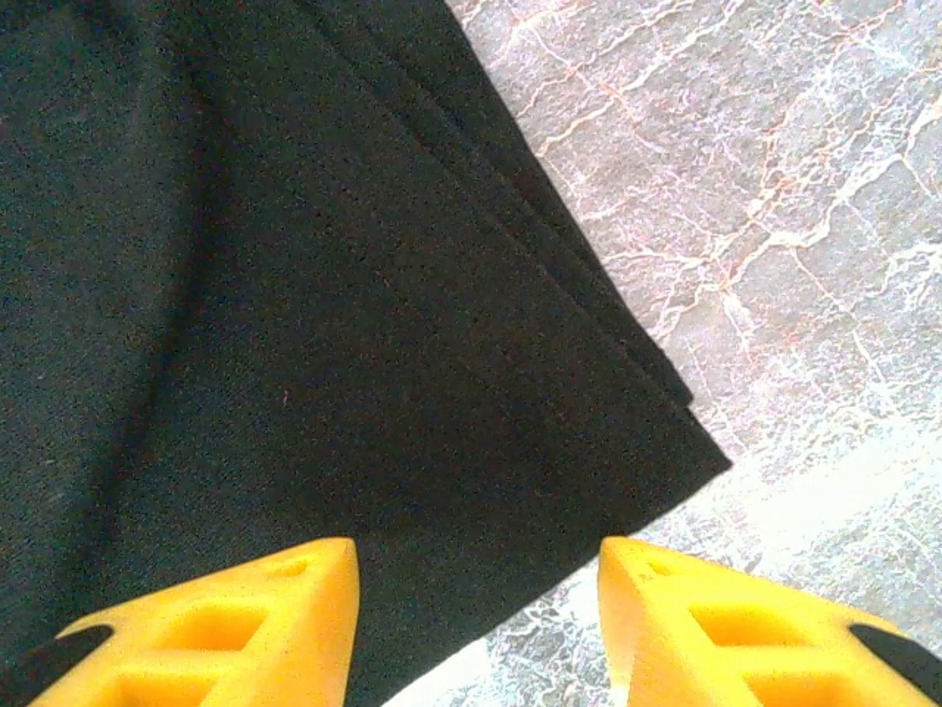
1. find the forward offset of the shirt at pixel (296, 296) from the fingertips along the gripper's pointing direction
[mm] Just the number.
33
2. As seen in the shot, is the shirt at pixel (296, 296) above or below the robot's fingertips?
above
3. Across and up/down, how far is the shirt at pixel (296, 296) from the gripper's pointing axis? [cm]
3.4 left, then 3.4 up
